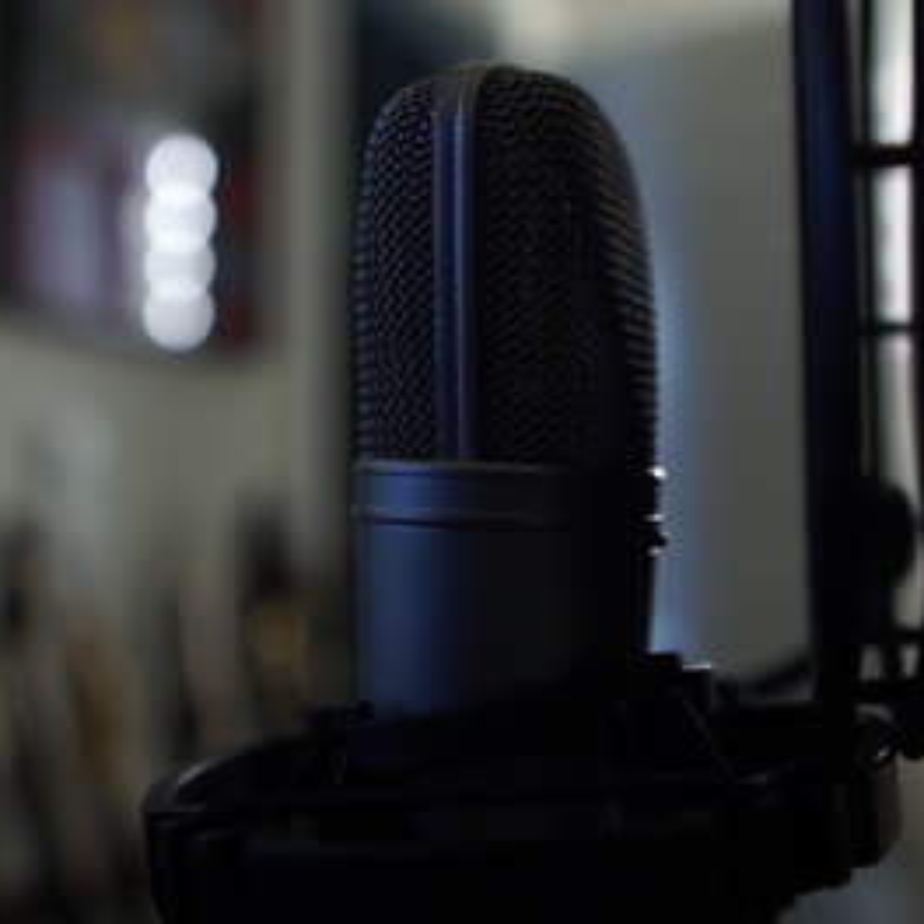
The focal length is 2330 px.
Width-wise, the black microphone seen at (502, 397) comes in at 5.4cm.
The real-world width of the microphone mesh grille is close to 5.3cm.
